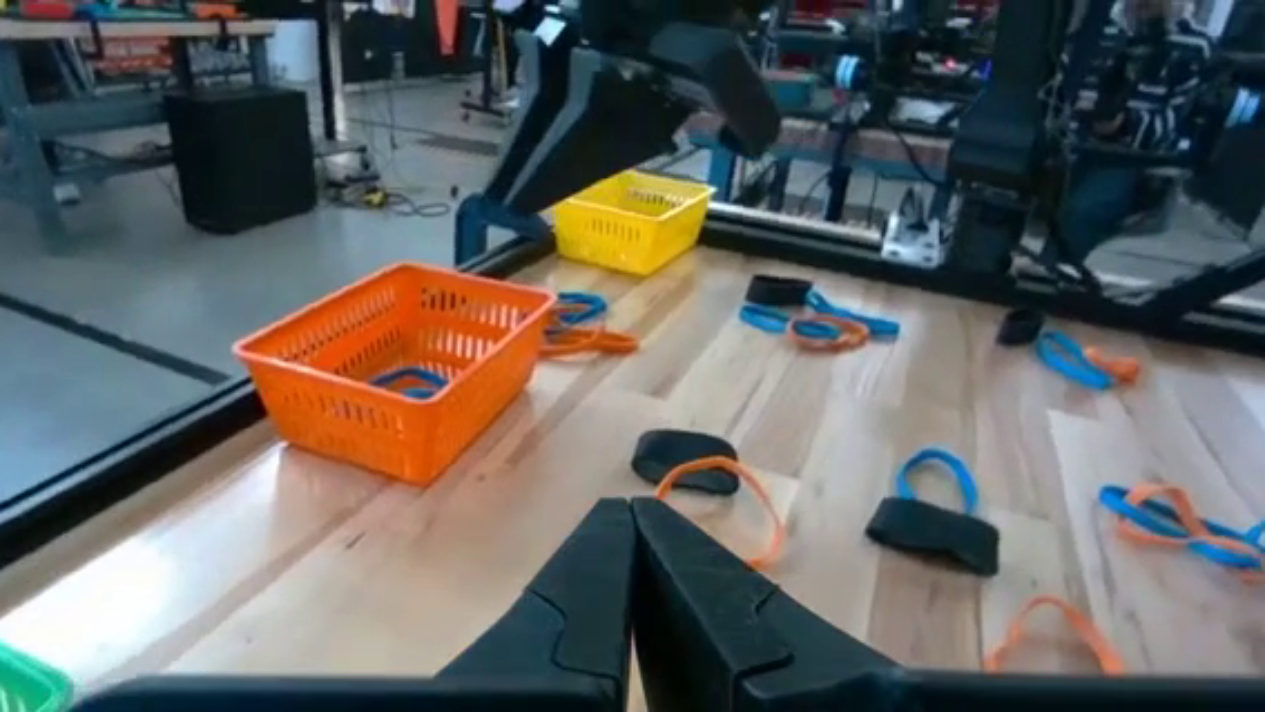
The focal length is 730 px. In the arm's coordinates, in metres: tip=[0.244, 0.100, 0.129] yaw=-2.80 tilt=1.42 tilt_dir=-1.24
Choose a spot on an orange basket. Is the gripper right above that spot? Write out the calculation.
Orange basket: at (433, 320)
Going straight down, the gripper lands: below the image
Error right in the image ≈ -0.091 m
Error up in the image ≈ 0.347 m
Image right, in the arm's axes = (cos(yaw), sin(yaw)) = (cos(-2.80), sin(-2.80)) = (-0.942, -0.335)
Image up, in the arm's axes = (-sin(yaw), cos(yaw)) = (0.335, -0.942)
Move = error right × image right + error up × image up = -0.091 × (-0.942, -0.335) + 0.347 × (0.335, -0.942) = (0.202, -0.296) m
Goal = tip + move = (0.244, 0.100) + (0.202, -0.296) = (0.446, -0.196) m
Length of the move = √(0.202² + (-0.296)²) = 0.358 m
Lined up (within 0.02 m)? 0.358 ≥ 0.02, so no
